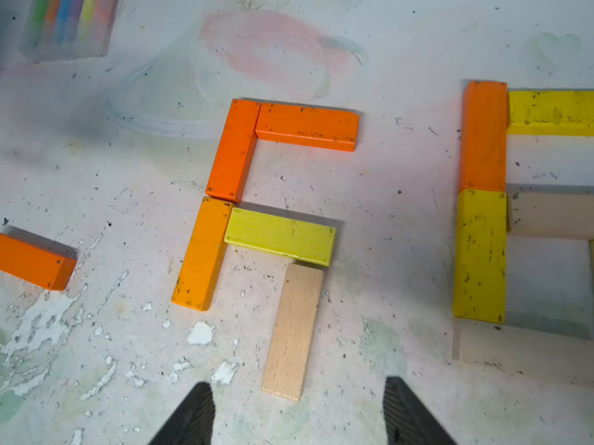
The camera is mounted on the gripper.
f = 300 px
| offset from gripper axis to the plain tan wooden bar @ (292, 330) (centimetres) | left: 0.1 and down: 8.1 |
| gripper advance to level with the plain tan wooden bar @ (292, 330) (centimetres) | 10.4 |
